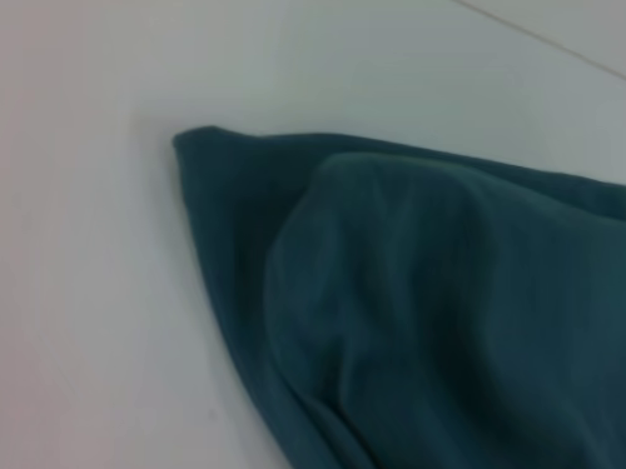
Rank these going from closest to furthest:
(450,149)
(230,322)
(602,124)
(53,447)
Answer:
(53,447), (230,322), (450,149), (602,124)

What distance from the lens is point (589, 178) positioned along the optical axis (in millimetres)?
302

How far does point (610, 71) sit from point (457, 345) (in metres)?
0.18

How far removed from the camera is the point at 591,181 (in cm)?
30.0

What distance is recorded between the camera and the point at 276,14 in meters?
0.26

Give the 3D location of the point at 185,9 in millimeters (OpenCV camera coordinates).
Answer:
(-39, -70, 238)

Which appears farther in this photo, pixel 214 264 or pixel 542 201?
pixel 542 201

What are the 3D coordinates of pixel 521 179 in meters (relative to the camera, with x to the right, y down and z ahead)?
(0.077, -0.020, 0.279)

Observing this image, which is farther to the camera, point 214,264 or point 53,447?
point 214,264

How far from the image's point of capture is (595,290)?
269 mm

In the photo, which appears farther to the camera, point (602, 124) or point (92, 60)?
point (602, 124)

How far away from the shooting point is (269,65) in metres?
0.24

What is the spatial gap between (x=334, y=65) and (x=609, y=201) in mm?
125

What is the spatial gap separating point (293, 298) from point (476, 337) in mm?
62

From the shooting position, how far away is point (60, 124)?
0.662ft

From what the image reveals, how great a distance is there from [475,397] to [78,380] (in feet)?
0.37

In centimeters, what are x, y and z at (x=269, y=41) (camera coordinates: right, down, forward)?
(-1.4, -6.3, 24.9)

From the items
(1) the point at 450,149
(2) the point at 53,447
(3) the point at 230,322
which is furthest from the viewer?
(1) the point at 450,149

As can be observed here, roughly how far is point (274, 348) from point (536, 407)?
86mm

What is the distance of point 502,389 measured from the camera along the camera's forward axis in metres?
0.23

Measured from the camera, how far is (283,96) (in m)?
0.24

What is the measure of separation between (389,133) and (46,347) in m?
0.13

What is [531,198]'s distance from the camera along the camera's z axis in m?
0.27
